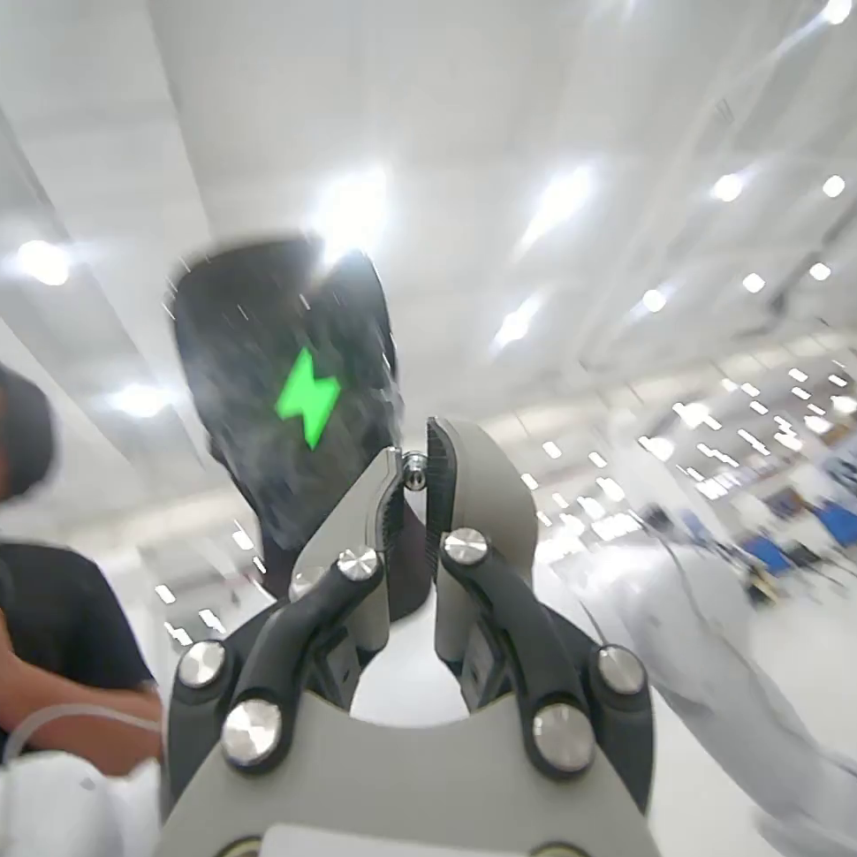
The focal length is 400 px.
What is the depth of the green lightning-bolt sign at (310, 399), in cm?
28.5
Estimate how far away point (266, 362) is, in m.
0.276
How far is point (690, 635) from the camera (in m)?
0.313
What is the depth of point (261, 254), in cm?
27.2
